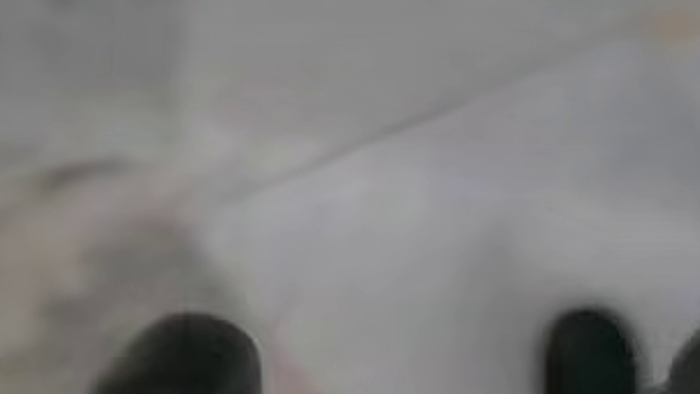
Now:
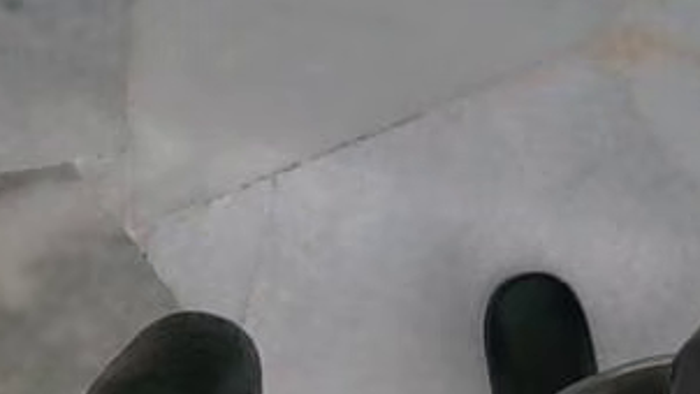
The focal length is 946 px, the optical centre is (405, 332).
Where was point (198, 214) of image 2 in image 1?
[247, 203]
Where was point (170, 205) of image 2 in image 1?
[220, 194]
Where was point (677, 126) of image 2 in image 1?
out of view
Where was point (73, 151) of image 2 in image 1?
[124, 143]
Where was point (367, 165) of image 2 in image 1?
[413, 152]
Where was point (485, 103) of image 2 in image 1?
[530, 87]
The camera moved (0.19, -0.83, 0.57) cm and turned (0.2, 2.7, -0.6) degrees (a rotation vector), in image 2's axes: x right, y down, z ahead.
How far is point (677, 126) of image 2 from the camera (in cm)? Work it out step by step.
Same point in image 1: out of view, so can't triangulate
Depth ~ 61.0 cm
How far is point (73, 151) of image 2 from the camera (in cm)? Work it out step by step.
Same point in image 1: (124, 143)
Lens distortion: small
With the camera's turn undone = (124, 143) rotated by (-0.2, -2.7, 0.6) degrees = (77, 140)
Parallax in y = 140 - 151 = -11 px
Pixels from centre = 140 - 332 = -192 px
Depth = (focal length * move down - pixels from centre * move ahead) / parallax = (946 * (-0.83) - (-192) * 0.57) / (-11) = (-785.18 - (-109.44)) / (-11) = -675.74 / (-11) = 61.4 cm
